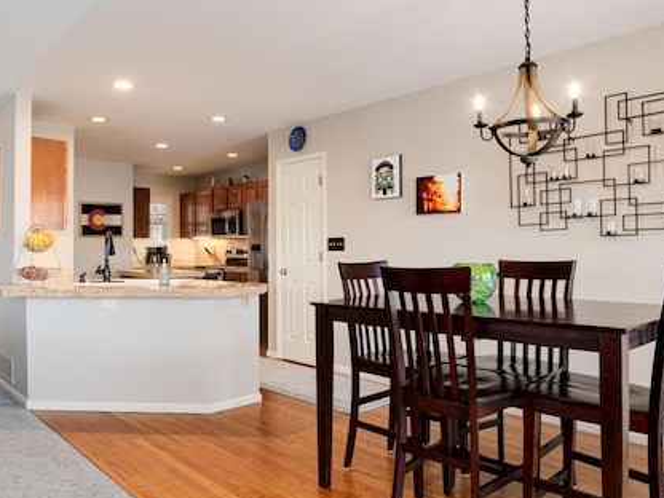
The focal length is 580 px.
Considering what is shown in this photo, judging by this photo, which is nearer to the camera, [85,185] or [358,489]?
[358,489]

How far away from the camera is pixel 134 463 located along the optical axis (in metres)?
2.84

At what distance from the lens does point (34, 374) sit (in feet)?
12.1

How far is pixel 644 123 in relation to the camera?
3.48 metres

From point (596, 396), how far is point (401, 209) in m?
2.66

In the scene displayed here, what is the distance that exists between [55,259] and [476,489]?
387 centimetres

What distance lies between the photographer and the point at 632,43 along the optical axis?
353 cm

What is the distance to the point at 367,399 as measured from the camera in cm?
300

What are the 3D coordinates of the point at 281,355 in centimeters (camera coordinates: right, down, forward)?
(-51, 106, 576)

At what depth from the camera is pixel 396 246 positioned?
15.3ft

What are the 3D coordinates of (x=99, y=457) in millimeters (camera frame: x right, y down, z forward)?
(-1212, 1088, 2904)

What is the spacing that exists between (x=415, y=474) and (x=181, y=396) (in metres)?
1.84

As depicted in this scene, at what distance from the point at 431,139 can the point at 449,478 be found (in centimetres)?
256

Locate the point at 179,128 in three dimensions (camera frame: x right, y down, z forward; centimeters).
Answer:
(-146, -115, 547)

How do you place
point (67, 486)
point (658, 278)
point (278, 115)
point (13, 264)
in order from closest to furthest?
point (67, 486)
point (658, 278)
point (13, 264)
point (278, 115)

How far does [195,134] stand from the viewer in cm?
579

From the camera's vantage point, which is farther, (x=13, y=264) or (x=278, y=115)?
(x=278, y=115)

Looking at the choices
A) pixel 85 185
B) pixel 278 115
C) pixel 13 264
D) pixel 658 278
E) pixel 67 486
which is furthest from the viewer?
pixel 85 185

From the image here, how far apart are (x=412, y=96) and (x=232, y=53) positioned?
1579 millimetres

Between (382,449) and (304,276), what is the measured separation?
8.15 feet

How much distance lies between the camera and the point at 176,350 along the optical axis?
149 inches

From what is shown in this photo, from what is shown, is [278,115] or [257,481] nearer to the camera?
[257,481]

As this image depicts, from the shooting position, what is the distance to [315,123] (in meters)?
5.33
